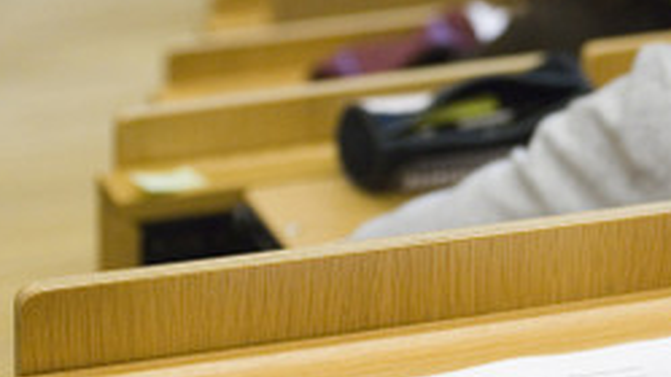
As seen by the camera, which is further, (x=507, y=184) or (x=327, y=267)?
(x=507, y=184)

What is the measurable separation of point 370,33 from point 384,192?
0.89 metres

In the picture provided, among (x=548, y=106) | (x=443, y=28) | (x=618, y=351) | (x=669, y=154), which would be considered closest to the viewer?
(x=618, y=351)

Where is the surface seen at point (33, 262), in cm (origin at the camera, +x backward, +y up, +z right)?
(-405, -15, -60)

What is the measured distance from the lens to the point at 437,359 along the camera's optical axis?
1393 millimetres

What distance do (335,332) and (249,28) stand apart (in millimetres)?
2136

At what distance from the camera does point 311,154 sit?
7.89 ft

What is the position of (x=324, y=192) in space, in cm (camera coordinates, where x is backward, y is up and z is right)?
(-223, 0, -1)

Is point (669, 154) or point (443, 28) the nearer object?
point (669, 154)

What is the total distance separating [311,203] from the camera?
2.19 m

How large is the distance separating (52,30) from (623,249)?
444cm

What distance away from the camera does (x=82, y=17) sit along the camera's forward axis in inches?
233

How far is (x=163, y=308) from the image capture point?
144cm

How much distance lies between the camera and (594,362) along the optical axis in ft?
4.50

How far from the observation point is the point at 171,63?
2941 mm

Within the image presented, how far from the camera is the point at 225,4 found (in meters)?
3.66

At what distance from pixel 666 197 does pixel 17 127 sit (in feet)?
11.2

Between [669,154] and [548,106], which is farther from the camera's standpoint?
[548,106]

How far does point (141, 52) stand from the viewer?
18.3 feet

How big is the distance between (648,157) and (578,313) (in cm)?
29

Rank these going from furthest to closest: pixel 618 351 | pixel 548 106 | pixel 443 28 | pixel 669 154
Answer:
pixel 443 28
pixel 548 106
pixel 669 154
pixel 618 351

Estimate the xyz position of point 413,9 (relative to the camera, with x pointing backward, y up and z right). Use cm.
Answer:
(-346, 31, 14)

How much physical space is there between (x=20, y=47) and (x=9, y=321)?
205 cm
